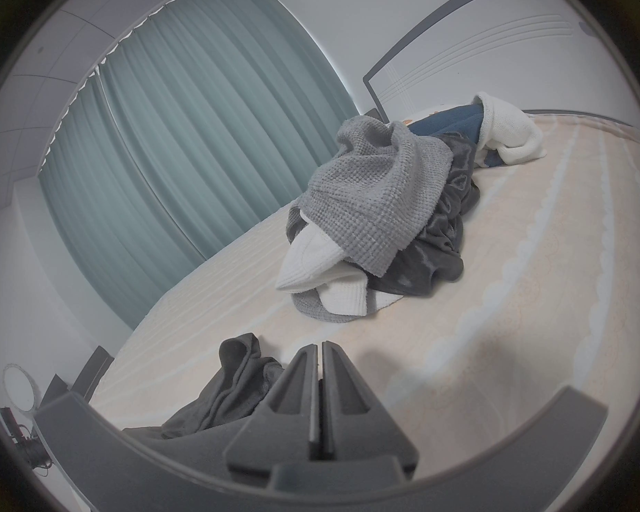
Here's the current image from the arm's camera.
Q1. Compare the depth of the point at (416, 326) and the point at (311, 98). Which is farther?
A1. Farther: the point at (311, 98)

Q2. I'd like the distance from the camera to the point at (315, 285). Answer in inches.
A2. Approximately 5.8 inches.

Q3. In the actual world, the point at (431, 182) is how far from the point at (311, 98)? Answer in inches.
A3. Just about 58.8 inches.

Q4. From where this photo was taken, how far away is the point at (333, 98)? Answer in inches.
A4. Its depth is about 43.7 inches.

